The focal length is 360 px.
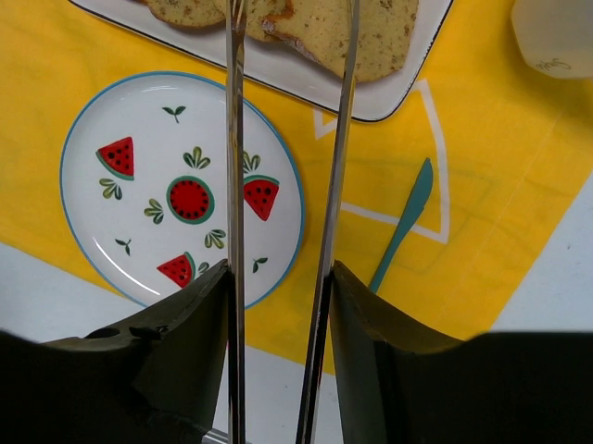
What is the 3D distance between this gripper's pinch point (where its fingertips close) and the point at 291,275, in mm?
169

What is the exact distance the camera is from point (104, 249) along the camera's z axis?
1.065 ft

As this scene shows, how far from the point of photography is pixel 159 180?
0.300 metres

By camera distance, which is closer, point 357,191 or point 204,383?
point 204,383

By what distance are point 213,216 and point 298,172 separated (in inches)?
3.27

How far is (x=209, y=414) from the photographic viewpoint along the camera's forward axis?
0.350ft

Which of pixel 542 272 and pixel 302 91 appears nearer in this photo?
pixel 302 91

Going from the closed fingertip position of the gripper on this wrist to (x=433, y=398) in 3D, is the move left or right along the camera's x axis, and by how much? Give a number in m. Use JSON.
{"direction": "right", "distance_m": 0.024}

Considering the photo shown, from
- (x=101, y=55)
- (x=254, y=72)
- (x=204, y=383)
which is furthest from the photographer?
(x=101, y=55)

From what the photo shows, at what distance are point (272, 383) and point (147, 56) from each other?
31.3 centimetres

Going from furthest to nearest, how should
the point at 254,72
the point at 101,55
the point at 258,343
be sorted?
the point at 258,343 > the point at 101,55 > the point at 254,72

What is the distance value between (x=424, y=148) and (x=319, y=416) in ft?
0.926

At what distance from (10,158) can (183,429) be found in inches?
13.46

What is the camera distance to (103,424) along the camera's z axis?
5.4cm

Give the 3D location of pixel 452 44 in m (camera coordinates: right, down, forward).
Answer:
(0.106, -0.124, 0.243)

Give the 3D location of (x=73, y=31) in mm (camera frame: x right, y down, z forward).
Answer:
(-169, -148, 271)

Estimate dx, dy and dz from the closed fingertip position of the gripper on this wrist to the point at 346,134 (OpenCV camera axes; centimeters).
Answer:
(4.3, -8.4, 11.5)

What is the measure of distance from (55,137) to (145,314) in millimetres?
289

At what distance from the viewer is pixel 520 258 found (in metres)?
0.287

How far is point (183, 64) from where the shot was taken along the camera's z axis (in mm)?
265

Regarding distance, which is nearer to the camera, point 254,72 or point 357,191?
point 254,72

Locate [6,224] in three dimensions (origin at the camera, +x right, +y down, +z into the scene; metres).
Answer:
(-0.276, -0.003, 0.340)

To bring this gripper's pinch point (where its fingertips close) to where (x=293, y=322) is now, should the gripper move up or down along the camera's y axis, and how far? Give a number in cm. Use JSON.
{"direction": "down", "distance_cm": 7.1}

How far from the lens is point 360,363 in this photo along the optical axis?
75mm

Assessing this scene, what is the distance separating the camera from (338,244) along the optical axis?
30.1 centimetres

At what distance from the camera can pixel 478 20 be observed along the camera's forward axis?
9.33 inches

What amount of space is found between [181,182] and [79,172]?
88 mm
